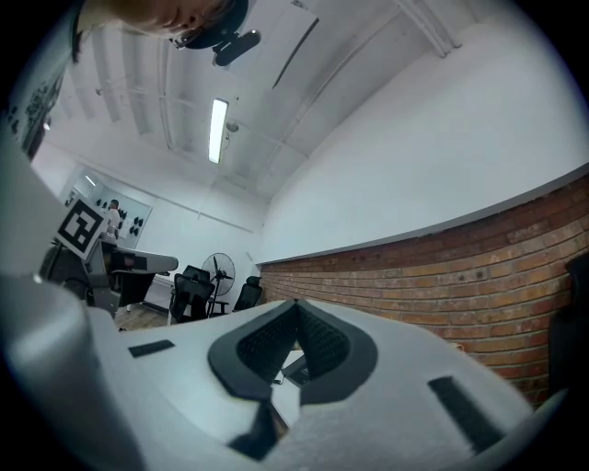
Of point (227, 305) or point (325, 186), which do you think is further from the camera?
point (227, 305)

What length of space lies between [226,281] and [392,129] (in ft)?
9.631

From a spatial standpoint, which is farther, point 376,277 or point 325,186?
point 325,186

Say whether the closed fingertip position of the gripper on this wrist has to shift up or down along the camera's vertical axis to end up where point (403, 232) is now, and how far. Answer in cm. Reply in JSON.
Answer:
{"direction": "up", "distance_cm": 5.4}

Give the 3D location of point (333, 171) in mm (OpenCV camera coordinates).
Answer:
(382, -619, 1317)

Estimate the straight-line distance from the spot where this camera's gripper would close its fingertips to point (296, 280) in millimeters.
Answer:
1489

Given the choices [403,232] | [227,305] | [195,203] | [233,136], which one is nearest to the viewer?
[403,232]

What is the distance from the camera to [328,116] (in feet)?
4.752

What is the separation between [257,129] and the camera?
1.792 meters

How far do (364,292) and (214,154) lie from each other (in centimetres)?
277.1

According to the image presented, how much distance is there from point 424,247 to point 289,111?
2.056m

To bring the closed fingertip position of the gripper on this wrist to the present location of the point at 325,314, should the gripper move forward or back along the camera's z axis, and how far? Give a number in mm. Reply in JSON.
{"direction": "back", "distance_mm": 18}

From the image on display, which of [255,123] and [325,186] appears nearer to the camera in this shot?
[325,186]

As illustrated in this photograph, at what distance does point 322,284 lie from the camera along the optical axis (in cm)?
113.7

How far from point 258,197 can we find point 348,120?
8.730ft

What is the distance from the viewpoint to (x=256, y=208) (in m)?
3.330

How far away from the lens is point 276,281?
6.459 ft

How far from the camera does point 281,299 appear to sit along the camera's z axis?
65.38 inches

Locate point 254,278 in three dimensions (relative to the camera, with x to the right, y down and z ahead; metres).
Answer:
(-0.691, 0.765, 2.199)

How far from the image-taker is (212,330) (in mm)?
62

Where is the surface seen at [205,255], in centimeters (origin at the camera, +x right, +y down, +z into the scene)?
(-179.7, 45.5, 246.6)

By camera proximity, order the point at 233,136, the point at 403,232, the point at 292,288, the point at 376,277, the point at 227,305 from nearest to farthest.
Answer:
the point at 403,232 → the point at 376,277 → the point at 292,288 → the point at 233,136 → the point at 227,305

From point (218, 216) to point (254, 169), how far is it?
1.281 m

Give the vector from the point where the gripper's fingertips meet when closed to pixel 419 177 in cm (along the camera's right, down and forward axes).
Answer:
(64.6, -34.1, 44.5)

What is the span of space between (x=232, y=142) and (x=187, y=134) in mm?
1150

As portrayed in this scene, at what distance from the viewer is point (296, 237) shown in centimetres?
154.4

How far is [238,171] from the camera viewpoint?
278.7 cm
